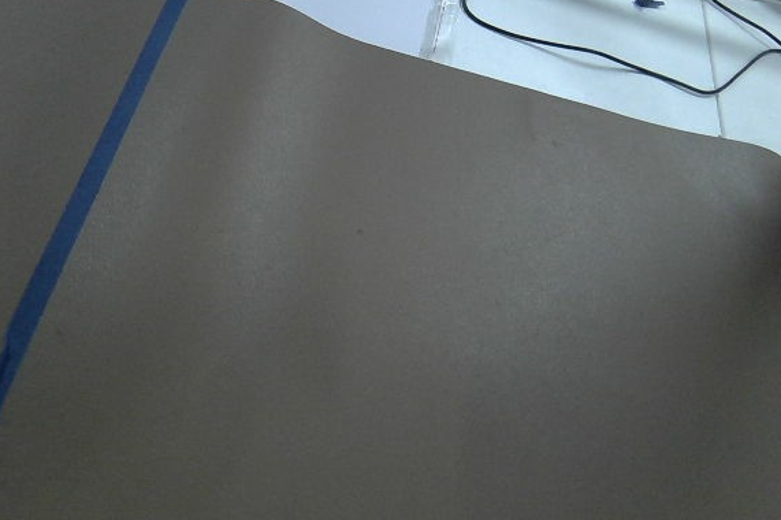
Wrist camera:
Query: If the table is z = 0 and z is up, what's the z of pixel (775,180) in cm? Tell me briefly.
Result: Pixel (775,180) is 0.0 centimeters above the table.
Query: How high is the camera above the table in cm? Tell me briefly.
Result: The camera is 25.7 centimeters above the table.
